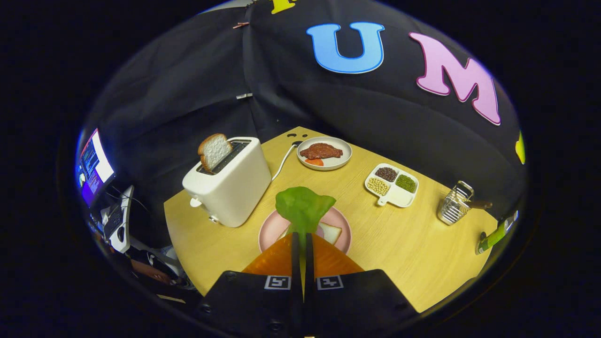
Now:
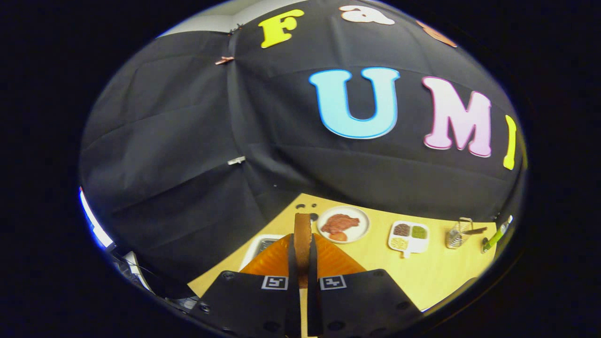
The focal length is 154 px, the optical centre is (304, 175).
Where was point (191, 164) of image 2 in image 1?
[202, 99]
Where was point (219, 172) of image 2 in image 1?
[228, 105]
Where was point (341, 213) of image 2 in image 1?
[326, 143]
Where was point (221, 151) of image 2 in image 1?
[231, 88]
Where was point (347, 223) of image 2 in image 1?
[327, 151]
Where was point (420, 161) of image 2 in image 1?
[413, 102]
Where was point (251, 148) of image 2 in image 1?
[259, 87]
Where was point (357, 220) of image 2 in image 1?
[339, 152]
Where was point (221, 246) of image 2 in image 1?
hidden
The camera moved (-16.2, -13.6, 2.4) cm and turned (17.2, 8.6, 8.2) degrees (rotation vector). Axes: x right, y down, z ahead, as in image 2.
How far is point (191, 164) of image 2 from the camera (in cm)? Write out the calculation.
Same point in image 1: (202, 99)
Lens distortion: too large to triangulate
Depth: about 58.0 cm
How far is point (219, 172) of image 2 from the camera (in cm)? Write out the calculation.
Same point in image 1: (228, 105)
Lens distortion: too large to triangulate
Depth: about 73.0 cm
